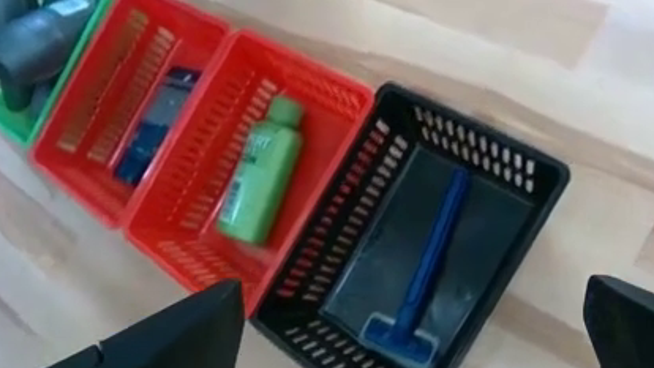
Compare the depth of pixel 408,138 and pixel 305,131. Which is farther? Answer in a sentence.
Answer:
Between pixel 408,138 and pixel 305,131, the greater distance from the camera belongs to pixel 305,131.
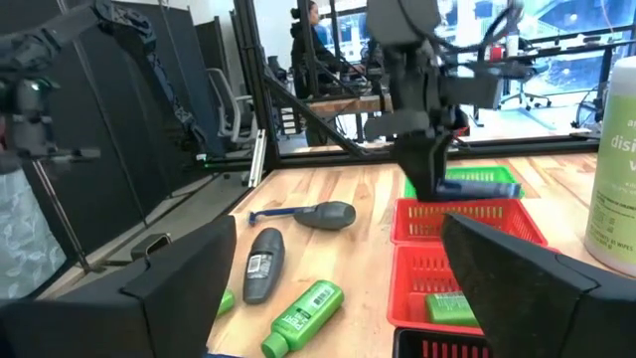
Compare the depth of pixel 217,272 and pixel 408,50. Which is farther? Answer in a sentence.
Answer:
Between pixel 217,272 and pixel 408,50, the greater distance from the camera belongs to pixel 408,50.
